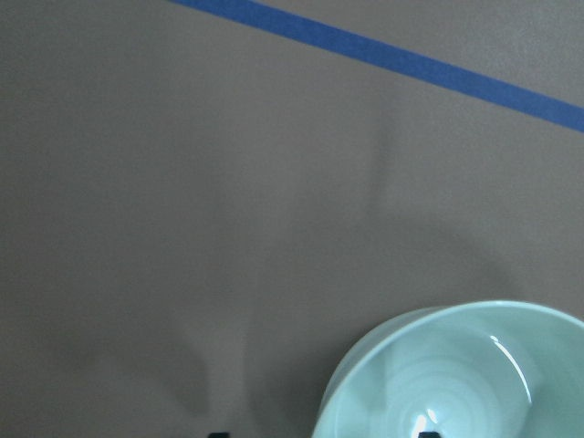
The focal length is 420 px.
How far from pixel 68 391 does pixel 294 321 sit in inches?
3.58

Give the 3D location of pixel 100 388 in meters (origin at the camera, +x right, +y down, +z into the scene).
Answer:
(-0.074, 0.065, 0.164)

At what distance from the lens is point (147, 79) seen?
166mm

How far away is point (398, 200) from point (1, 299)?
15.9 centimetres

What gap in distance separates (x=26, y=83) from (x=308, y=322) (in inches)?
5.66

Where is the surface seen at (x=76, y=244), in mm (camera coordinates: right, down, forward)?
(-83, 9, 164)

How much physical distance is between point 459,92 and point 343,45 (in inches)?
2.01

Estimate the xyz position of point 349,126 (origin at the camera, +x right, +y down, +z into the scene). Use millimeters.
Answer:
(23, -38, 170)

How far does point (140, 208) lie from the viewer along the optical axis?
165 mm

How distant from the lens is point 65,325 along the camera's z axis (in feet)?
0.536

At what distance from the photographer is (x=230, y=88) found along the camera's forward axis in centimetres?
16.8

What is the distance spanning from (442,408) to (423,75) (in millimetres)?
135

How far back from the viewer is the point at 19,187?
162 millimetres

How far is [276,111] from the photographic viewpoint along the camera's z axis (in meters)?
0.169

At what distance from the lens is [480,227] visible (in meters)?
0.174

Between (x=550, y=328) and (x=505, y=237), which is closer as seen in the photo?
(x=550, y=328)

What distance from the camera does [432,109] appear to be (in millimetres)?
173

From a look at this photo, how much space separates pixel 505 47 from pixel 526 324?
0.112 metres

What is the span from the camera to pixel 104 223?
0.164m
